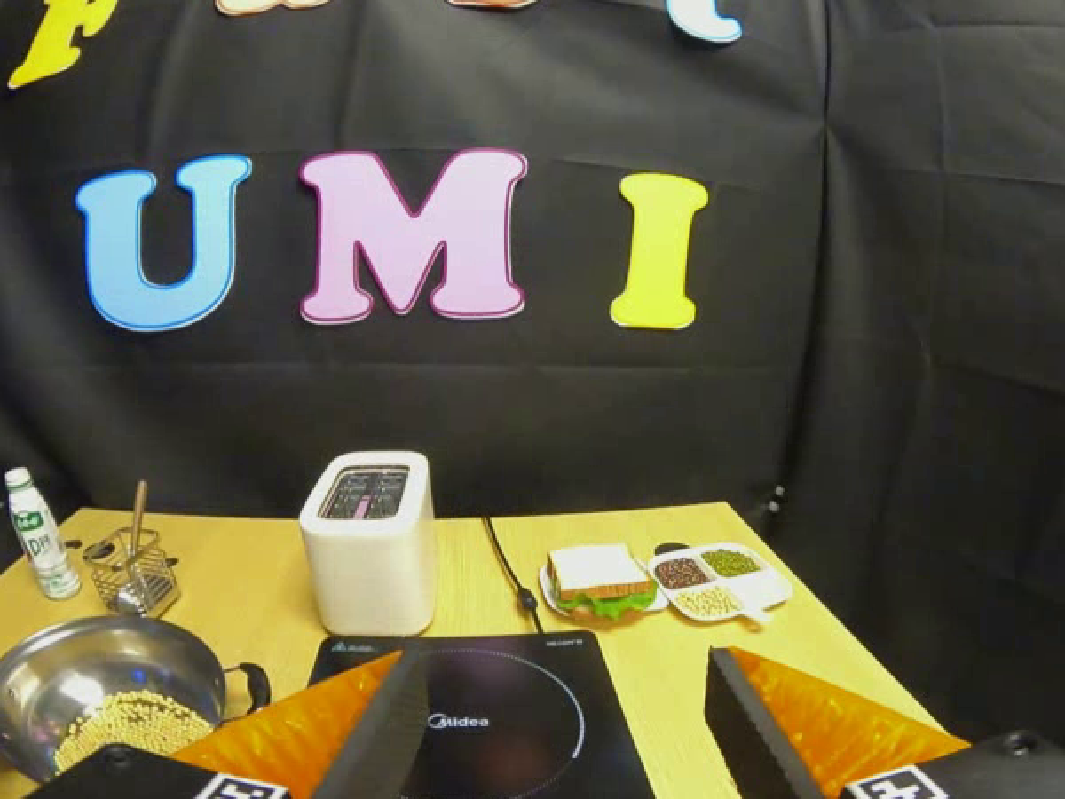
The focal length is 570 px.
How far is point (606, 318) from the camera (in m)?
1.02
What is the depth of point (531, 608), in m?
0.62
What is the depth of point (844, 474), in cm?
109.3
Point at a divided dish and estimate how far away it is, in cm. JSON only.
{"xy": [717, 579], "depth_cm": 67.5}
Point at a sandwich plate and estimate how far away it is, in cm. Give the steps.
Pixel: (597, 579)
Edges: (544, 586), (654, 579)
Apparent span = √((654 − 544)² + (586 − 579)²) = 110 px
Physical span ≈ 12.7 cm
Depth = focal length × physical span / apparent span = 570 × 12.7 / 110 = 65.8 cm
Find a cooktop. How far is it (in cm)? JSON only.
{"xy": [492, 748], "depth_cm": 37.5}
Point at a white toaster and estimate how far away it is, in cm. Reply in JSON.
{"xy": [371, 542], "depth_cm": 53.4}
